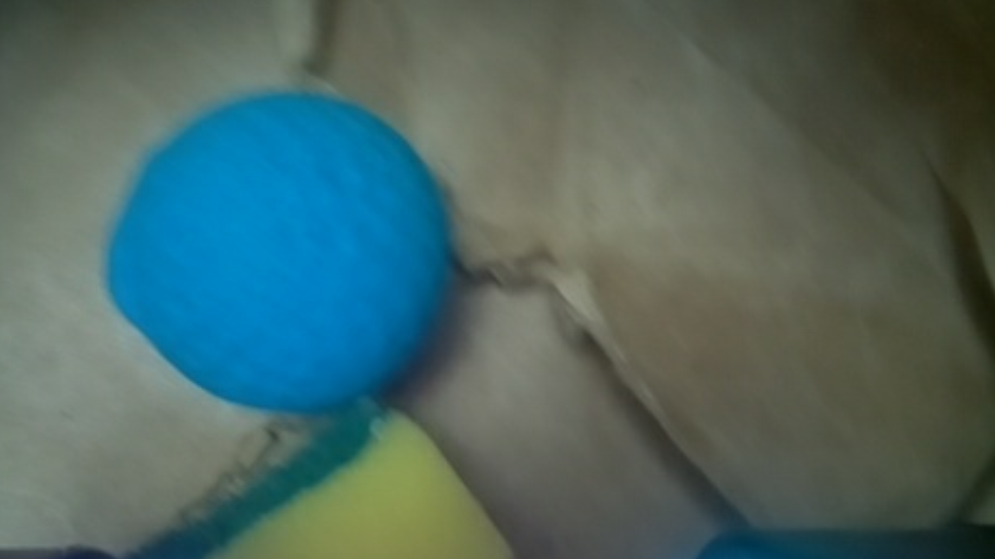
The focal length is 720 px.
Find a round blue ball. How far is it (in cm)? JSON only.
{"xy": [280, 254], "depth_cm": 8.1}
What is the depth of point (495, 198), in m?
0.11
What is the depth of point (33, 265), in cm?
11.0
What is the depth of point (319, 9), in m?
0.10
